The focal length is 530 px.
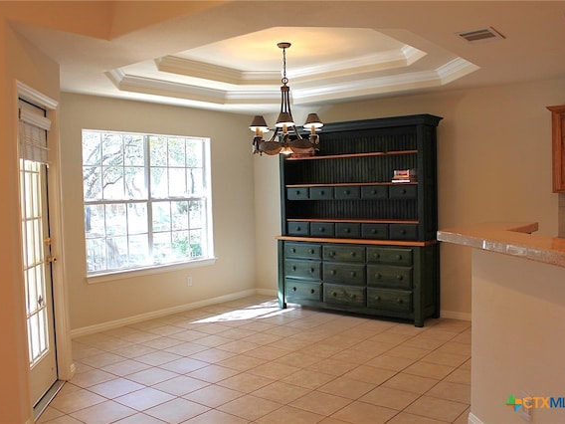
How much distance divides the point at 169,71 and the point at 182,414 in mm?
3160

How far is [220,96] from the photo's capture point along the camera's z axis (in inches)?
238

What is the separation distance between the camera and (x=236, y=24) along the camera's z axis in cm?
315

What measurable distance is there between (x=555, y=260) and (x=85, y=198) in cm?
461

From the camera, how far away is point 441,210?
225 inches

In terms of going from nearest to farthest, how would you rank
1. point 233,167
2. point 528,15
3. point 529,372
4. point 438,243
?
1. point 529,372
2. point 528,15
3. point 438,243
4. point 233,167

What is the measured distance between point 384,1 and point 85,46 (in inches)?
81.2

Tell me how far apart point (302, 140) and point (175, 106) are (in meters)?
2.14

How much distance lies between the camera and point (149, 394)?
373cm

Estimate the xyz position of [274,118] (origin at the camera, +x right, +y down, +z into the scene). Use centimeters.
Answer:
(-11, -123, 695)

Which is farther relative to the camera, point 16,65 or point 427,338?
point 427,338

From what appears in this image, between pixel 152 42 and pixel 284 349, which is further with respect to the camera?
pixel 284 349

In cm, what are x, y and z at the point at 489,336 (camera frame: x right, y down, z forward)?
(108, 65, 276)

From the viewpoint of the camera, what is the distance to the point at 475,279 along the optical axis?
2.92m

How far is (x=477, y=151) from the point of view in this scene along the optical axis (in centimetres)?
547

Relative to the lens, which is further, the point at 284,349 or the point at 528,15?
the point at 284,349

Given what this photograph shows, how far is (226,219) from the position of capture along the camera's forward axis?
6.81m

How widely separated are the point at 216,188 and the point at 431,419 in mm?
4156

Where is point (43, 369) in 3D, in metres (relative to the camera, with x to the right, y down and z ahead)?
(-1.70, 1.12, 3.71)

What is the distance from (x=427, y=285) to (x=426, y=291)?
6 centimetres

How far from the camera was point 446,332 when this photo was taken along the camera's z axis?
514 cm

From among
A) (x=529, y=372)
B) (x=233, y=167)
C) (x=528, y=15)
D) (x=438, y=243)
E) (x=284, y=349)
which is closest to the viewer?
(x=529, y=372)

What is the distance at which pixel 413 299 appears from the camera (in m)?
5.37
